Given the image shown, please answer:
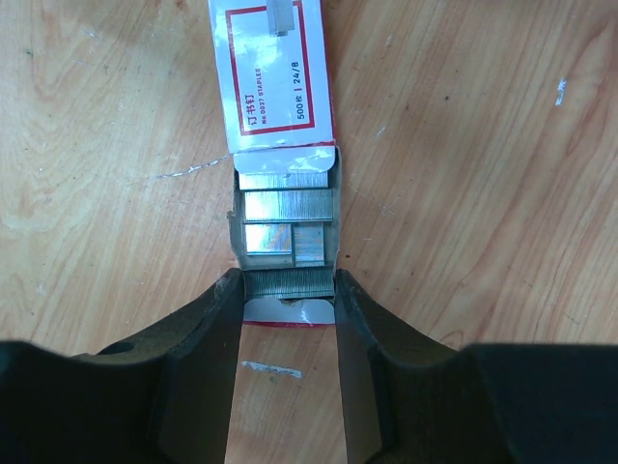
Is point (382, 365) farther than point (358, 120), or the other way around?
point (358, 120)

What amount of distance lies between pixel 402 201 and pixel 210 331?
9.1 centimetres

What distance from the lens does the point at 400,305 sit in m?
0.153

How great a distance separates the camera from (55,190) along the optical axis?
0.513 feet

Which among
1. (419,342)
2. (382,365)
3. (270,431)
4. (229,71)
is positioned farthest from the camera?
(270,431)

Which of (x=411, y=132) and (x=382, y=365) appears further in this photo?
(x=411, y=132)

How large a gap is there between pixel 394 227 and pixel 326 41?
7.5cm

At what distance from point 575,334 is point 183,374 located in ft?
0.508

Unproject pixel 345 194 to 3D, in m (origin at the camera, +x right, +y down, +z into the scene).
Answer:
(0.015, -0.014, 0.148)

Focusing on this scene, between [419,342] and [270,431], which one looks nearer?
[419,342]

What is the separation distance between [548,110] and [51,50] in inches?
7.63

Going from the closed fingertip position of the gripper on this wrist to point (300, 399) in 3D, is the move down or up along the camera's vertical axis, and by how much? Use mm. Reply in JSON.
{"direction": "down", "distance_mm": 54}

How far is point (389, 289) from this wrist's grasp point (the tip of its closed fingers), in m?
0.041

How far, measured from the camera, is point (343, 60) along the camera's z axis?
5.55 inches

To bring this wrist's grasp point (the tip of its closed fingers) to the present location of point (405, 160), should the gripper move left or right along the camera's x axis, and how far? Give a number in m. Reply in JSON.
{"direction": "right", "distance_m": 0.045}

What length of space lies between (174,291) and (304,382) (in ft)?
0.223

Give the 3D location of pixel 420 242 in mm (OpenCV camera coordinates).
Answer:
(45, 5, 149)

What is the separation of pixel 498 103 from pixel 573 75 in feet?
0.090

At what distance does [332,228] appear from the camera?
14.5 cm

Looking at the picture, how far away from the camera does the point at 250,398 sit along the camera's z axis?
16.4 cm

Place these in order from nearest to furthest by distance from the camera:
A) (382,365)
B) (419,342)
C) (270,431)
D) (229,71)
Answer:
1. (382,365)
2. (419,342)
3. (229,71)
4. (270,431)

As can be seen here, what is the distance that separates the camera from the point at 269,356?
0.160 metres

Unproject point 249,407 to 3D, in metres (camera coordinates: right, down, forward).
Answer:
(-0.025, 0.078, 0.165)

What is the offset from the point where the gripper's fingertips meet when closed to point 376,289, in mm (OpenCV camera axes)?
(35, 5, 4)

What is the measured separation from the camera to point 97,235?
0.158m

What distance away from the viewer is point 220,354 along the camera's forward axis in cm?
9.7

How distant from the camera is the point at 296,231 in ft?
0.475
